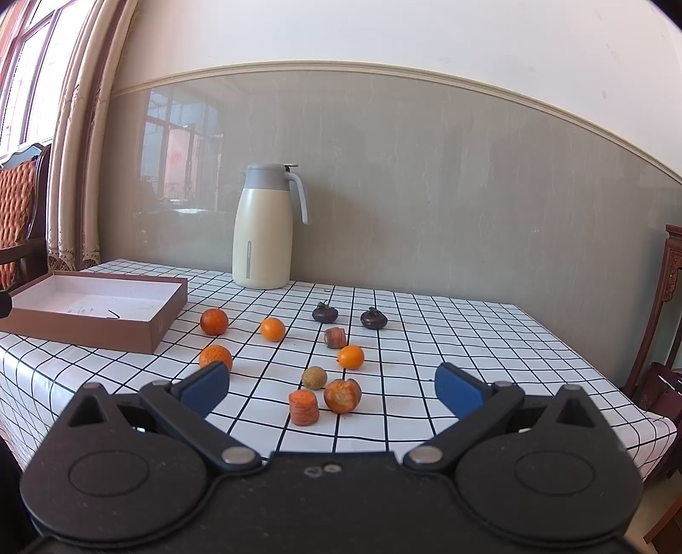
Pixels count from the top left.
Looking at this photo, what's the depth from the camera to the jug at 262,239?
65.0 centimetres
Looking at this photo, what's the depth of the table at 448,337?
52.0 centimetres
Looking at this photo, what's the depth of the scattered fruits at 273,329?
44.1 centimetres
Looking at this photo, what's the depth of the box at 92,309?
44.7 centimetres
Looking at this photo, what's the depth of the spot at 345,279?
79.1 centimetres
